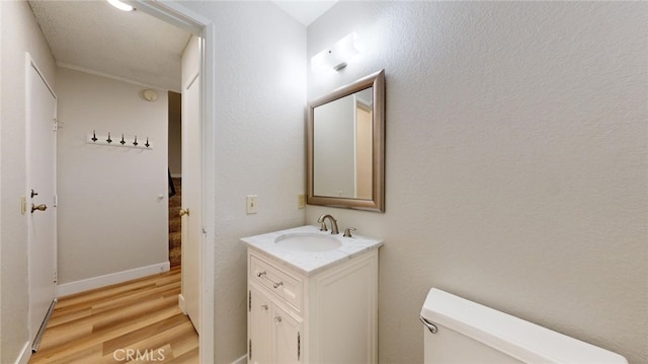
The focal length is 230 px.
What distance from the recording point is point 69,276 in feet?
7.38

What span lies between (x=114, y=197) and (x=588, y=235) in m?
3.60

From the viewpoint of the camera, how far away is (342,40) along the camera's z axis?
132 centimetres

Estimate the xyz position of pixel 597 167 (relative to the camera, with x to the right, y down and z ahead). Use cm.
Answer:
(86, -4, 71)

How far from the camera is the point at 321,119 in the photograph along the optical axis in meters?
1.60

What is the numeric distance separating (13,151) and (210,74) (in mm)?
1166

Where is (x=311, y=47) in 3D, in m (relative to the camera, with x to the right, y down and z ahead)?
(-0.09, -1.00, 1.68)

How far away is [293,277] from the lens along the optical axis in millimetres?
975

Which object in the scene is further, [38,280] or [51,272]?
[51,272]

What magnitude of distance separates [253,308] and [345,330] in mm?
510

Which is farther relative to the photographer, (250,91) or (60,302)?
(60,302)

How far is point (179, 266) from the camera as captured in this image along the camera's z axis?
297cm

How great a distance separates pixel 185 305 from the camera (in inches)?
76.2

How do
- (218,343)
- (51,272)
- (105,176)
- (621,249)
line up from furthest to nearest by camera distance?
(105,176) > (51,272) > (218,343) > (621,249)

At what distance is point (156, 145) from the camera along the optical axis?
2.70m

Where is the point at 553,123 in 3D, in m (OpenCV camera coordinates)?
(0.79, -0.20, 0.77)

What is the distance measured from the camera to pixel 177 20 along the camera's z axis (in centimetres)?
117

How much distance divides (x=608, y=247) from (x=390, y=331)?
0.94 metres

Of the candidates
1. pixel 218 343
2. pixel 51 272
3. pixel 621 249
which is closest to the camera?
pixel 621 249

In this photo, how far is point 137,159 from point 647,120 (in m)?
3.63

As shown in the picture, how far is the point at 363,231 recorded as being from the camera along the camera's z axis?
1350 mm

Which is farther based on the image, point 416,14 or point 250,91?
point 250,91

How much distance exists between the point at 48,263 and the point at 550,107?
3.46 metres
